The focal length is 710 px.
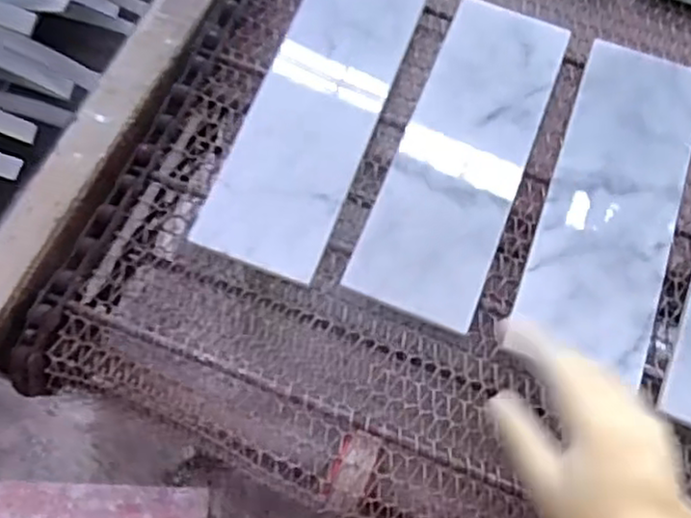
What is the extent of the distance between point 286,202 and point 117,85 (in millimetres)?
191

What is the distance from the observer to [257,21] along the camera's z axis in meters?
0.670

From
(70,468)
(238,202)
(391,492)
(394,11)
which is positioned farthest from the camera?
(70,468)

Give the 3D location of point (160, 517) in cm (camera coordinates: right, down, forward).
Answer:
(-27.1, 37.9, 102.2)

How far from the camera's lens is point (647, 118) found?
2.097ft

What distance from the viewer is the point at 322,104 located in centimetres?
61.4

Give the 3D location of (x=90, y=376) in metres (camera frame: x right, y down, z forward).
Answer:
(-0.201, 0.093, 0.551)

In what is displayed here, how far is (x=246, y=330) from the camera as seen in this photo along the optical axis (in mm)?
550

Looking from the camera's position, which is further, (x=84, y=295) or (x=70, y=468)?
(x=70, y=468)

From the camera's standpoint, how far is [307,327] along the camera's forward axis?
0.553 metres

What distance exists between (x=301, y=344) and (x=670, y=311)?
303 mm

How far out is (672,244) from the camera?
0.589m

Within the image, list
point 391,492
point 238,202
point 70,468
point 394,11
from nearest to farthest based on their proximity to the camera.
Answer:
point 391,492, point 238,202, point 394,11, point 70,468

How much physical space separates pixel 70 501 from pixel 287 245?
68.6cm

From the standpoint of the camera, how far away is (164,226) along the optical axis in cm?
59.1

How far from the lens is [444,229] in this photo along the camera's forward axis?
58.1 cm

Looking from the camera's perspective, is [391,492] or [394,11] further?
[394,11]

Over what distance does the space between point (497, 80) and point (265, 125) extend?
214 mm

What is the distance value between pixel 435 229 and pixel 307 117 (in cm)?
14.6

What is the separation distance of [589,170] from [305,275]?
26.1cm

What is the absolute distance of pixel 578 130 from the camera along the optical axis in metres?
0.633

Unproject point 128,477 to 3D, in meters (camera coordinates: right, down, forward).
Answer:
(-0.386, 0.388, 1.239)

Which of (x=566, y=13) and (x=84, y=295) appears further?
(x=566, y=13)
